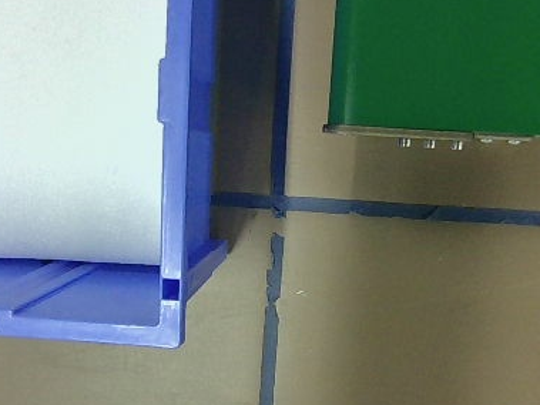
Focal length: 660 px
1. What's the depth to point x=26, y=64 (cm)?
42.5 cm
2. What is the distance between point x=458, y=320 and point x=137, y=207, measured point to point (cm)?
22.4 cm
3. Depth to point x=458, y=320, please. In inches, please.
17.3 in
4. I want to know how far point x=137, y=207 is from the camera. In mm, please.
422 mm
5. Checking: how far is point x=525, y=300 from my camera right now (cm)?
43.3 cm
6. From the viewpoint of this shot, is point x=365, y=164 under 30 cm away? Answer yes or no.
no
